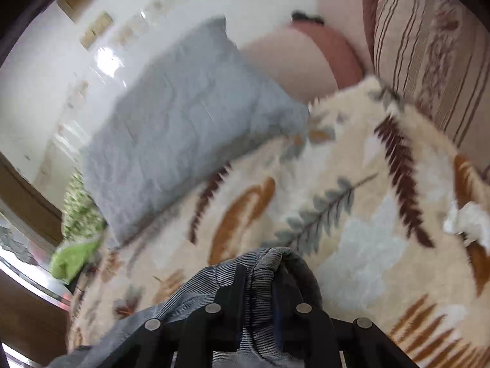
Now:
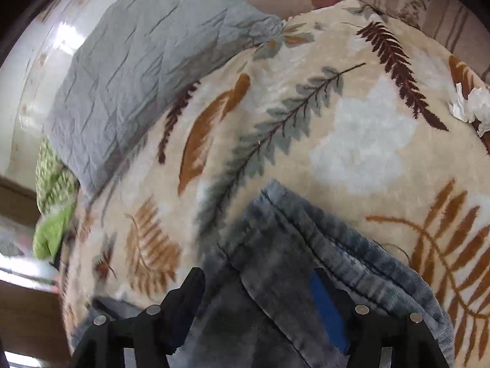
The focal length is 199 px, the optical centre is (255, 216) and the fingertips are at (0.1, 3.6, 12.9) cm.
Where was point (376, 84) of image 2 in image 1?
[382, 202]
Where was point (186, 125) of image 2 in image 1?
[216, 214]
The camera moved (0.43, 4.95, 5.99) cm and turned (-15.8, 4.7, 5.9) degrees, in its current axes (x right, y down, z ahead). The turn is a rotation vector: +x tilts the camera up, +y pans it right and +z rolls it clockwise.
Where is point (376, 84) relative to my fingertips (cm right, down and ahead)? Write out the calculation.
In image 1: (382, 202)
Lens distortion: too large to triangulate
Depth ≈ 14.6 cm
Right of the camera ≈ 12.9 cm
Down from the camera ≈ -14.1 cm
Offset = (right, down, depth) − fingertips = (12.9, -14.1, 14.6) − (0.1, 3.6, 12.9) = (12.8, -17.7, 1.7) cm
Would closing now pinch that exact spot? no
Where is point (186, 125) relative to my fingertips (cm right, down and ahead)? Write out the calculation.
In image 1: (216, 214)
Lens distortion: too large to triangulate
Depth ≈ 27.6 cm
Right of the camera ≈ -11.0 cm
Down from the camera ≈ -14.4 cm
Offset = (right, down, depth) − fingertips = (-11.0, -14.4, 27.6) − (0.1, 3.6, 12.9) = (-11.1, -18.0, 14.7) cm
Would closing now pinch that exact spot? no
